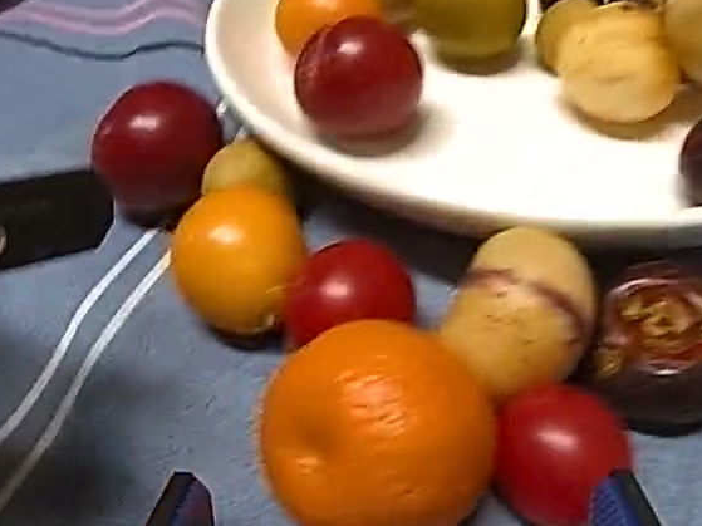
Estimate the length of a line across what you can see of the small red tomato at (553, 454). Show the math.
True size ≈ 2.8 cm
Edge pixels: (513, 509), (596, 397)
Size in the image = √((596 - 513)² + (509 - 397)²) = 139 px
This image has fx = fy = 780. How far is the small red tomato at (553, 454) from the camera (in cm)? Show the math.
Depth = focal length · true size / size in the image = 780 · 2.8 / 139 = 15.7 cm
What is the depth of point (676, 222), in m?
0.17
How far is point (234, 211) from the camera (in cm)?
18.7
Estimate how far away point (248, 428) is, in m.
0.18
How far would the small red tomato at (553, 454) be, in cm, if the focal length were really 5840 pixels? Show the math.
Depth = focal length · true size / size in the image = 5840 · 2.8 / 139 = 117.6 cm
